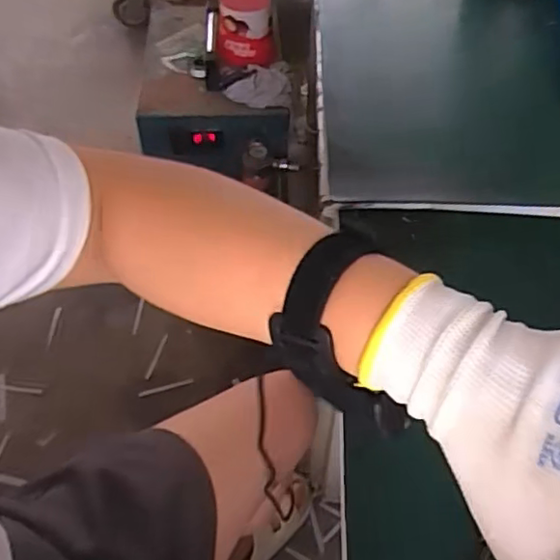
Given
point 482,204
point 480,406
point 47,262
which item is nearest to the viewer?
point 480,406

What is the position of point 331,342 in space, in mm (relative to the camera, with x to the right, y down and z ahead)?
(23, 27, 269)

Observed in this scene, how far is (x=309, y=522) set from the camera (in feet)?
3.681

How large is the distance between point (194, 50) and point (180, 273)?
1.196 meters

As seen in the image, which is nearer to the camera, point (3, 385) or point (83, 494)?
point (83, 494)

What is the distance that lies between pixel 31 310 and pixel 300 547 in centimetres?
74.1

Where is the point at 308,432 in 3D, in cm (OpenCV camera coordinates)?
(3.6, 18.1, 74.8)

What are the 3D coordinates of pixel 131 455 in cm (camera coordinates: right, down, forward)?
(-14.2, 16.8, 62.1)

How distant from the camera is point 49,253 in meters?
0.301

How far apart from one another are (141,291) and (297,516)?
89.9 centimetres

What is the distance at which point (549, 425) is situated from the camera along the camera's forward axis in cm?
20.5

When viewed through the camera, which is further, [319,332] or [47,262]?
[47,262]

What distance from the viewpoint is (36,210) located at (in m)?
0.293

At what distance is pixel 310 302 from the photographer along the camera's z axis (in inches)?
10.68

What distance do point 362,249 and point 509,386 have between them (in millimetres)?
89

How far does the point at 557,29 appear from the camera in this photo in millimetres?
717

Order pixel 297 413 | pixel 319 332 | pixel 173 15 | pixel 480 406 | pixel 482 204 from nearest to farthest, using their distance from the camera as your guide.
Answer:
pixel 480 406
pixel 319 332
pixel 482 204
pixel 297 413
pixel 173 15

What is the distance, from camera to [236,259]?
0.301 meters

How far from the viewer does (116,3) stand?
2176 mm

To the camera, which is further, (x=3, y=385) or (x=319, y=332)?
(x=3, y=385)

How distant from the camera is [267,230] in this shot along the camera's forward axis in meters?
0.298

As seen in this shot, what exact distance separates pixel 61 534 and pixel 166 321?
79.2 centimetres

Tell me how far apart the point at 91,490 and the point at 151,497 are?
53 millimetres
